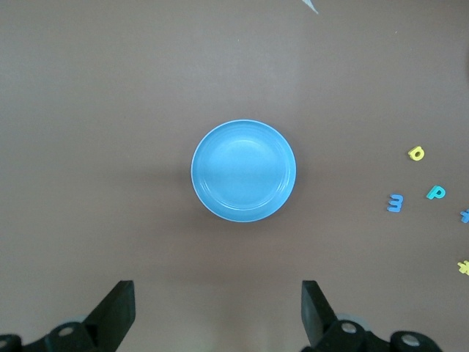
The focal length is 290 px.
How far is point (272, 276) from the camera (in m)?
0.61
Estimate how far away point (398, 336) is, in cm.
9.8
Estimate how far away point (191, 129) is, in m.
0.54
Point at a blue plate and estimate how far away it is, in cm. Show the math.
Pixel: (243, 171)
Edge pixels: (190, 170), (296, 170)
Span in the image = 296 - 190 = 106 px
Physical span ≈ 19.8 cm
Distance from the camera = focal length * physical span / span in the image = 290 * 19.8 / 106 = 54.2 cm
